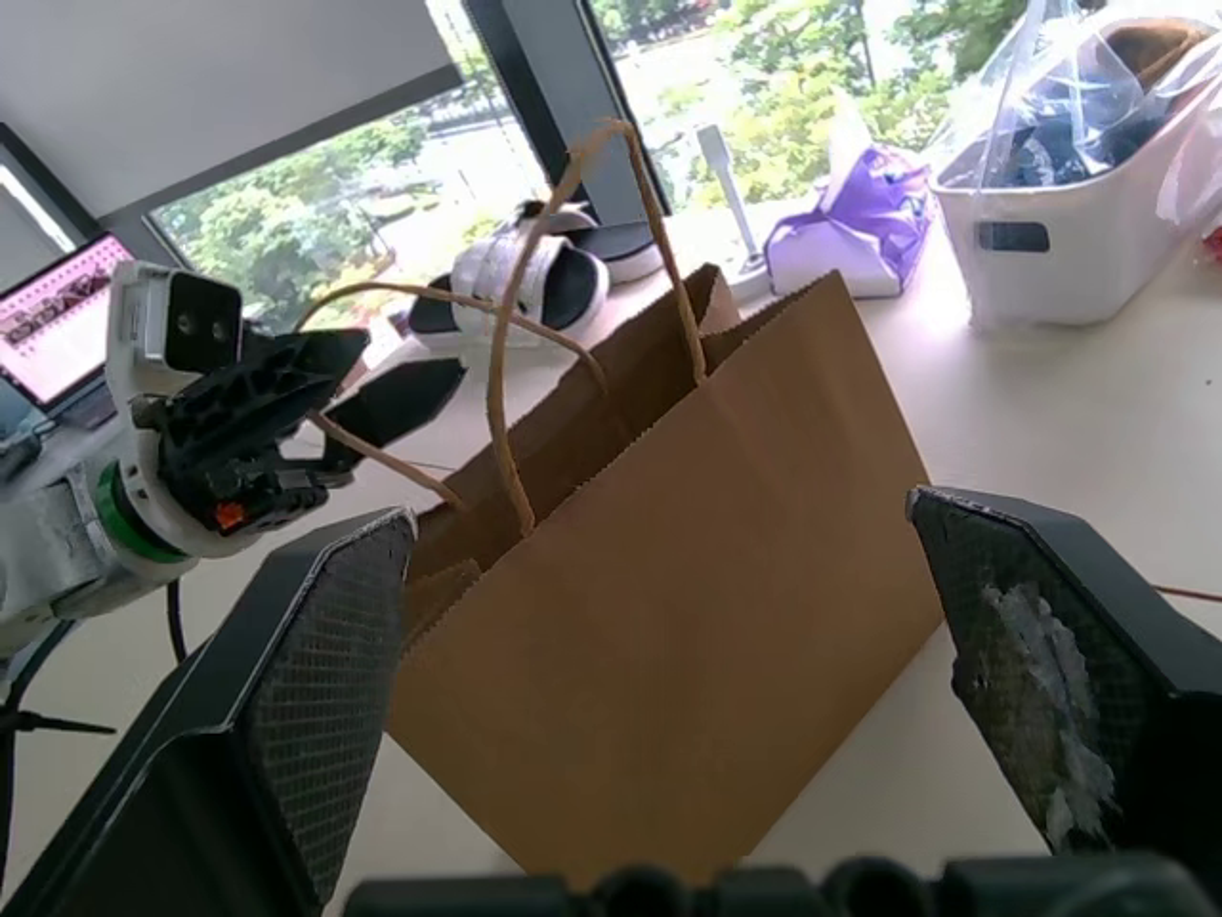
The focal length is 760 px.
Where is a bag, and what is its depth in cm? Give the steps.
Position in the image: (634, 669)
Edges: (451, 796), (856, 313)
Span in the image = sqrt((856 - 451)**2 + (796 - 313)**2) = 630 px
True span ~ 20.1 cm
Distance from the camera = focal length * true span / span in the image = 760 * 20.1 / 630 = 24.2 cm
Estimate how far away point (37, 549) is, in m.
0.290
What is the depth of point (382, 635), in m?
0.093
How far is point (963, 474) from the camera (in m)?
0.364
